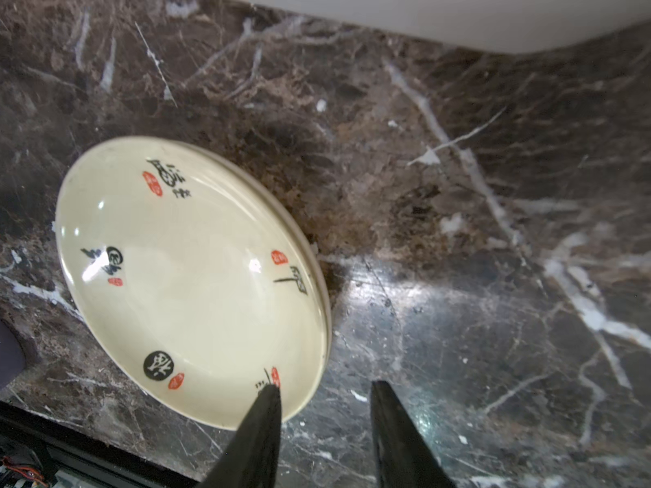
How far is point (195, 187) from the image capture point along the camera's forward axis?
11.9cm

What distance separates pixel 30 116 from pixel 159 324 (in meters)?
0.13

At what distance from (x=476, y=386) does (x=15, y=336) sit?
0.37 meters

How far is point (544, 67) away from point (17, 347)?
413mm

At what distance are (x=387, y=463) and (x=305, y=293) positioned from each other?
0.06 metres

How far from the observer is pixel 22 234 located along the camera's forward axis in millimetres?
193

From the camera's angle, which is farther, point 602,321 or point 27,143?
point 27,143

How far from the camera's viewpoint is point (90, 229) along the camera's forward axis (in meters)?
0.14

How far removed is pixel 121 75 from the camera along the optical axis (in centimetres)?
12.8

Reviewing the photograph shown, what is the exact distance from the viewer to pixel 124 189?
0.421 feet

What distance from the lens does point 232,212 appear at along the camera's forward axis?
0.12m

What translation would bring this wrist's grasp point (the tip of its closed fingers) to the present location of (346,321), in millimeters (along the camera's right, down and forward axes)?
(11, -12, 45)

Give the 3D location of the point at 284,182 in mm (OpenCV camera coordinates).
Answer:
(-19, -26, 123)

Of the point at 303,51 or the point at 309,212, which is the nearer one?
the point at 303,51

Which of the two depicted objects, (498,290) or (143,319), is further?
(143,319)

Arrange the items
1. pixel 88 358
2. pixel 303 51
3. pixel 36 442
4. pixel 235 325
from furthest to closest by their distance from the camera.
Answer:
1. pixel 36 442
2. pixel 88 358
3. pixel 235 325
4. pixel 303 51

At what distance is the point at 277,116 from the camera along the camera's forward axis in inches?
4.49

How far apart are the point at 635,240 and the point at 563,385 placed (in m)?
0.06

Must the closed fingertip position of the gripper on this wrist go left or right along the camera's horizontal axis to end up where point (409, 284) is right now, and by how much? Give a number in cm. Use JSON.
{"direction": "right", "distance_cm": 3.8}

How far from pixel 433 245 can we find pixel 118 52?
0.16 metres

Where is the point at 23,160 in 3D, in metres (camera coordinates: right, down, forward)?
(-0.184, -0.048, 0.167)

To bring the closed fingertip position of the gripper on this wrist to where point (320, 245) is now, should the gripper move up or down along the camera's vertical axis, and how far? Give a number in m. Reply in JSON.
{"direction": "up", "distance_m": 0.049}

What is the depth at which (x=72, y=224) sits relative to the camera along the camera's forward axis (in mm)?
137

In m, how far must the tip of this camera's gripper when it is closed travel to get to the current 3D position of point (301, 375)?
0.04

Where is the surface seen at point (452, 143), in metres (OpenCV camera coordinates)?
(0.046, -0.034, 0.099)

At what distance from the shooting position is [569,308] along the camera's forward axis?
0.11m

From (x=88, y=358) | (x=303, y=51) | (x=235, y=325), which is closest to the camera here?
(x=303, y=51)
